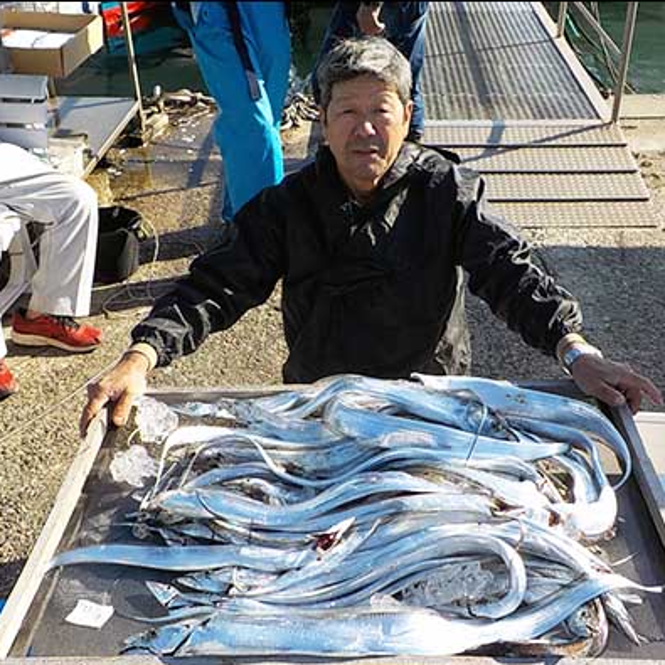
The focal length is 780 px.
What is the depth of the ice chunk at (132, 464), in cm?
204.7
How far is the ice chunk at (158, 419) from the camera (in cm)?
220.7
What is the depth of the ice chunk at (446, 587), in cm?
163.4
